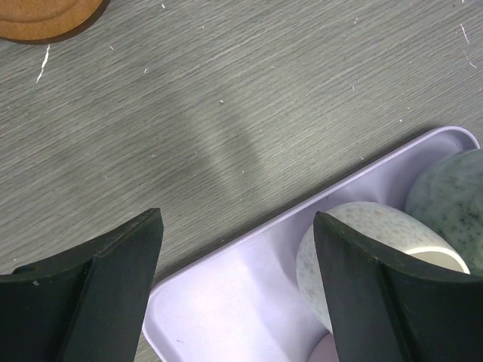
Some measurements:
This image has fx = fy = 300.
Does aligning the hand with the wooden disc involve moving right? (Y/N)
Answer: N
Suppose you drive the end effector forward by 7 inches. Would you still come up short of the wooden disc? (Y/N)
Answer: N
